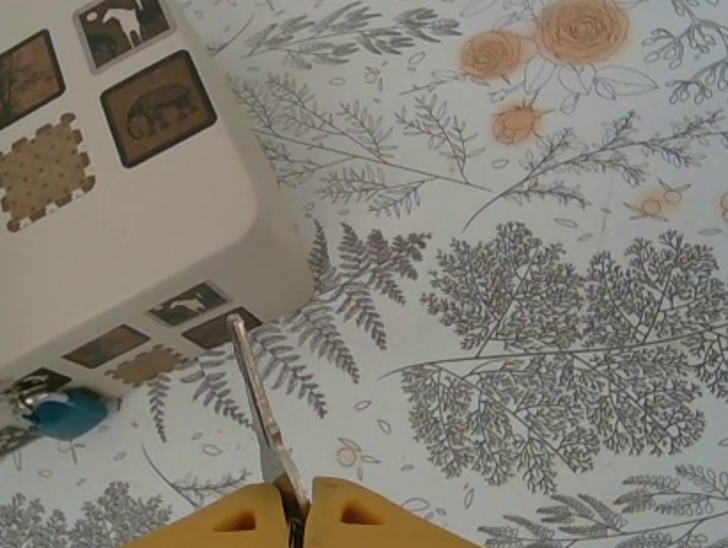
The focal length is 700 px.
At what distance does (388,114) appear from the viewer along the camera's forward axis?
1.092ft

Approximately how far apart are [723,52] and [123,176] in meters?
0.255

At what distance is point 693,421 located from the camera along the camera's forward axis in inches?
10.41

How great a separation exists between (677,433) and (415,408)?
0.311 ft

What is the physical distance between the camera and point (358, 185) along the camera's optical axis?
32.4 centimetres

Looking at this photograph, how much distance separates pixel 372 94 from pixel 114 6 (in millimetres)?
125

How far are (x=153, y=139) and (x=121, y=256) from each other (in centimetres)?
4.6

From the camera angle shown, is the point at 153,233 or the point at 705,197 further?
the point at 705,197

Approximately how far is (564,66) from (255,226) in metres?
0.174

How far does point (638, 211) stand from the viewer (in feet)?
0.967

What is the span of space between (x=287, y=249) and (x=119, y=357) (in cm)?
8.0

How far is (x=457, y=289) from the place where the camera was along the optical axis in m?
0.298

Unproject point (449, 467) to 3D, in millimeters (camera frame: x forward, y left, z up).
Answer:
(274, -32, -74)

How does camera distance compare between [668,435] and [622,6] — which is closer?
[668,435]

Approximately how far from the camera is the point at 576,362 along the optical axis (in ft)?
0.915

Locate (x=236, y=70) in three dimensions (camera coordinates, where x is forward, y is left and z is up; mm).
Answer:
(361, 67, 107)

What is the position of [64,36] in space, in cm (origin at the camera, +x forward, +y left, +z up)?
(27.7, 12.4, 9.9)

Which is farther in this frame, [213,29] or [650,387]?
[213,29]

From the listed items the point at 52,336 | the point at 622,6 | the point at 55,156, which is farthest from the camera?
the point at 622,6

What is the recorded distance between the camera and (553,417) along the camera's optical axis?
27.4 cm

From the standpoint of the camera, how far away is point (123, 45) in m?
0.268

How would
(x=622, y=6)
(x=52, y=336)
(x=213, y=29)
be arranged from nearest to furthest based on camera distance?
(x=52, y=336) → (x=622, y=6) → (x=213, y=29)

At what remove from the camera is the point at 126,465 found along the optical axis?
29.9 cm
